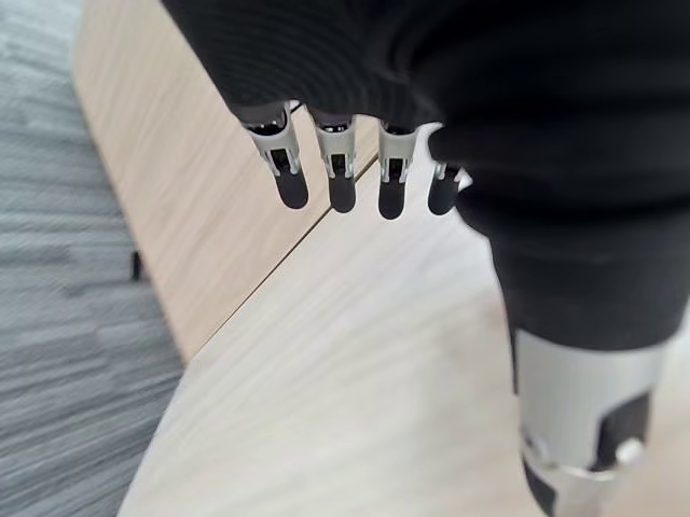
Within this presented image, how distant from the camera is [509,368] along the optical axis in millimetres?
216

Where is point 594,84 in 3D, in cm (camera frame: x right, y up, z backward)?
(3.1, 2.4, -4.3)

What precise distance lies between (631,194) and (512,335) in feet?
0.129

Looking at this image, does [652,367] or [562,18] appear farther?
[652,367]

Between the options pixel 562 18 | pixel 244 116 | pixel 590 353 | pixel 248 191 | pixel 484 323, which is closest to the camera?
pixel 562 18

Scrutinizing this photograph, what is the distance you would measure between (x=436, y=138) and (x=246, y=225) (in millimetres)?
469

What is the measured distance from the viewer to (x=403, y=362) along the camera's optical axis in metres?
0.266

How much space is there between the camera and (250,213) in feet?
1.606

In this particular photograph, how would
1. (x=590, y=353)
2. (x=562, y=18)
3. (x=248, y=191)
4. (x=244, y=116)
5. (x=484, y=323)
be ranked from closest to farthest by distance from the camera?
(x=562, y=18), (x=590, y=353), (x=244, y=116), (x=484, y=323), (x=248, y=191)

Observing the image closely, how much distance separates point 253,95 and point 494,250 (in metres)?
0.063

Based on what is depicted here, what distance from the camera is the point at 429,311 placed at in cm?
25.9

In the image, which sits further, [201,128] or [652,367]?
[201,128]

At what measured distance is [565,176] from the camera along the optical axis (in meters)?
0.049

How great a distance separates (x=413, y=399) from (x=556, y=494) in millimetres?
178

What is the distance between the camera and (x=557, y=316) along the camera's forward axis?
0.208 feet

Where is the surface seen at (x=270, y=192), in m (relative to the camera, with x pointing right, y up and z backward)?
(-0.113, 0.118, -0.464)

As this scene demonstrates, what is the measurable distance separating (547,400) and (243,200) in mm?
491

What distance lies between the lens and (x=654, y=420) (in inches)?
6.88

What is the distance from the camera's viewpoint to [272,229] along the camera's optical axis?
1.525 ft

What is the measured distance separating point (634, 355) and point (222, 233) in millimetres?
550

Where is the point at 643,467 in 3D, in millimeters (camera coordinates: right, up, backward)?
(152, -100, -175)

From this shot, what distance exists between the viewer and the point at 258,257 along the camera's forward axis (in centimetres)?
48.8

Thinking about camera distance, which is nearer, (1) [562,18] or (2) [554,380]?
(1) [562,18]
